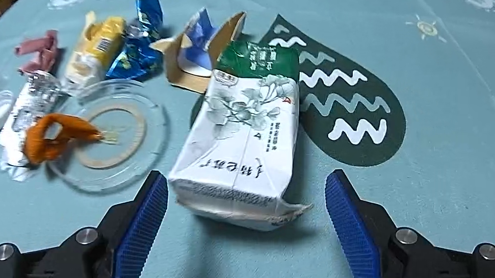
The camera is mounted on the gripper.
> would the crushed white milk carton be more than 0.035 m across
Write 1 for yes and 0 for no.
1
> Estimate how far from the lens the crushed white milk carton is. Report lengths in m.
0.124 m or so.
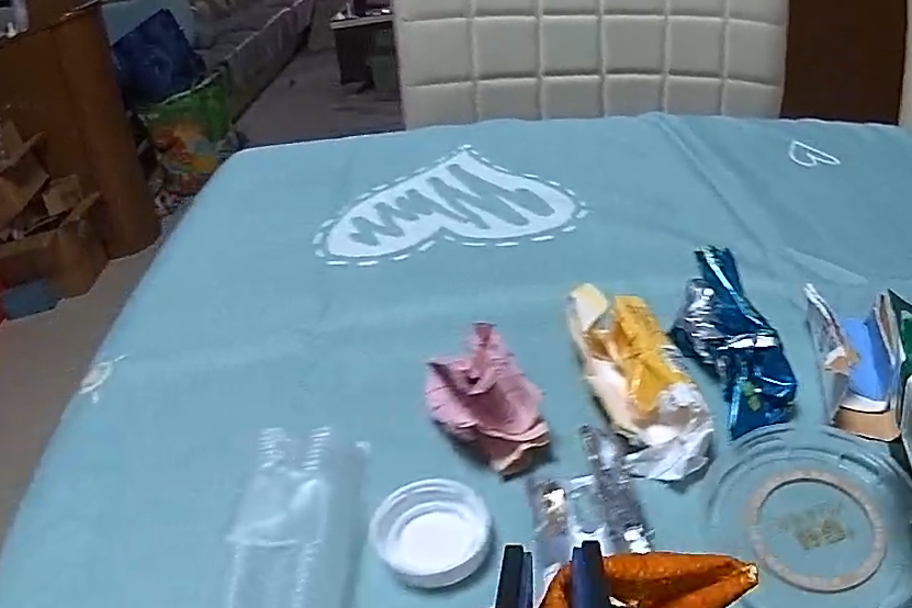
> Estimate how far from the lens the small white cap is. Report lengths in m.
0.227 m or so.
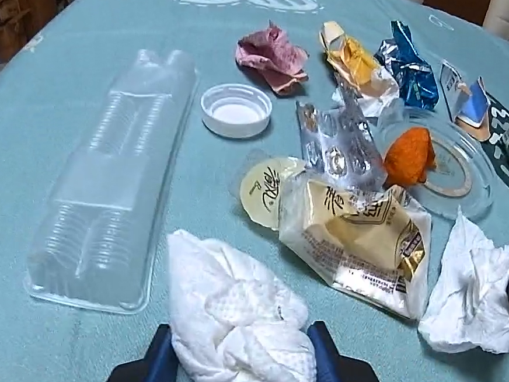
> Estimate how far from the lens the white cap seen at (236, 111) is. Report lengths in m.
0.194 m or so.
